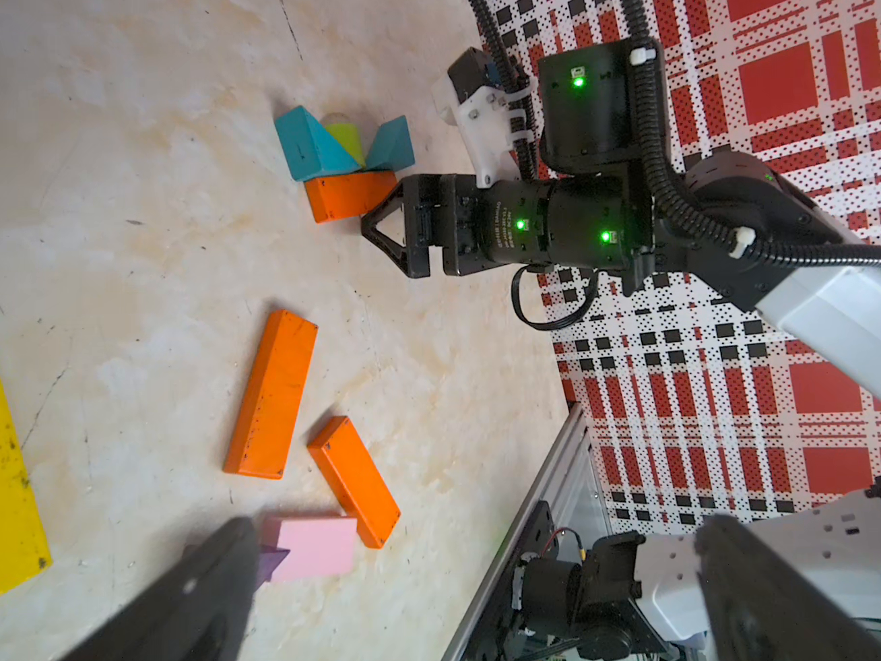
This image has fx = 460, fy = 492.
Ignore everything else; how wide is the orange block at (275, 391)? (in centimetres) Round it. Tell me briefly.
Close to 3 centimetres.
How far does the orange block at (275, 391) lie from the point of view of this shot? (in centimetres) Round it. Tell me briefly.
Close to 26 centimetres.
